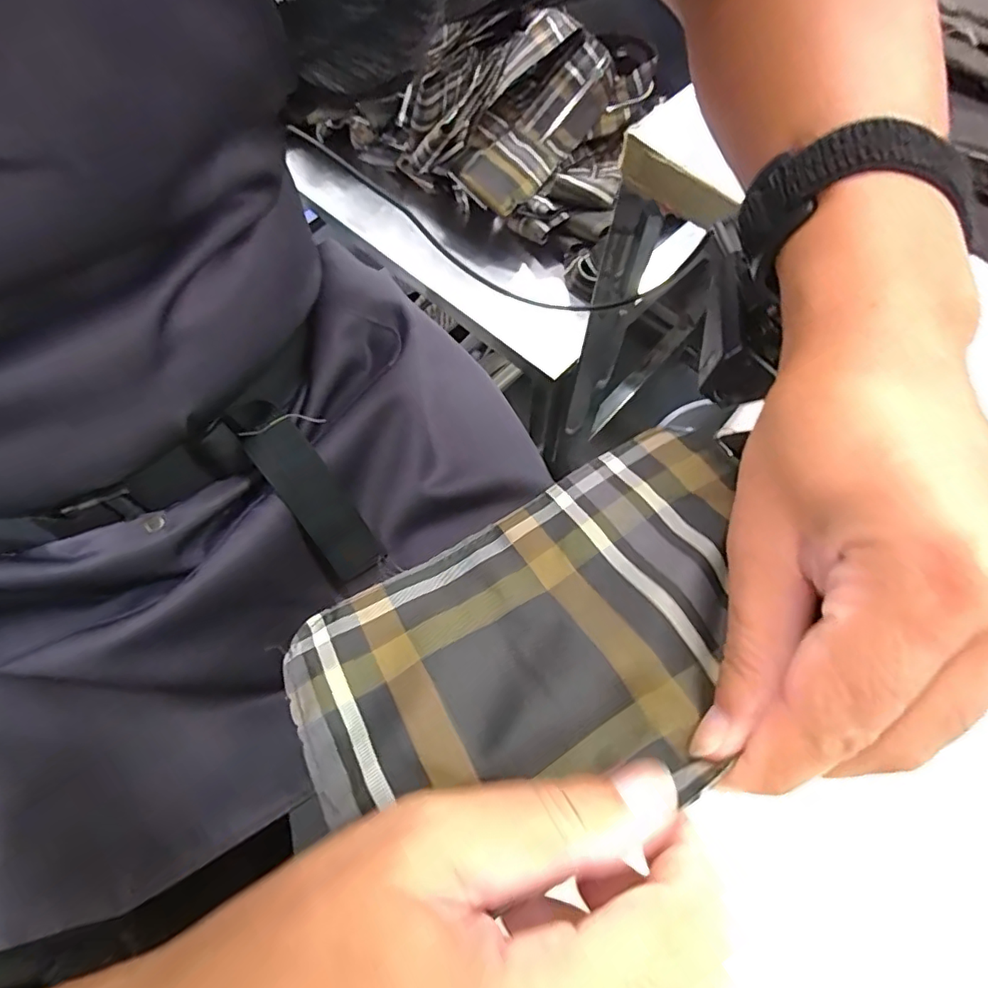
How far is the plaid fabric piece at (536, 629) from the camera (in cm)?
20.0
